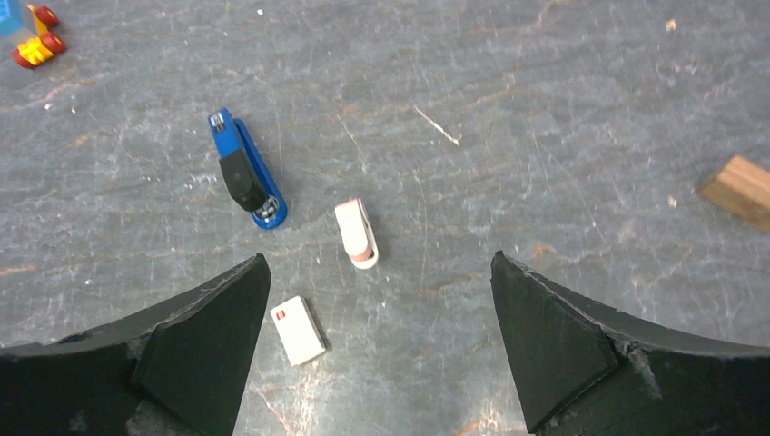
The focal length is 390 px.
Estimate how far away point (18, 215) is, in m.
0.482
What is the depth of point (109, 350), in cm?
6.4
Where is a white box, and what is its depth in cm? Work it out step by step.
Pixel: (303, 345)
Edge pixels: (284, 302), (309, 359)
Apparent size = √((309 - 284)² + (359 - 302)²) = 62 px
Physical size ≈ 5.6 cm
Depth = focal length · physical size / apparent size = 390 · 5.6 / 62 = 35.2 cm
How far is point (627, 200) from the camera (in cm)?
35.7
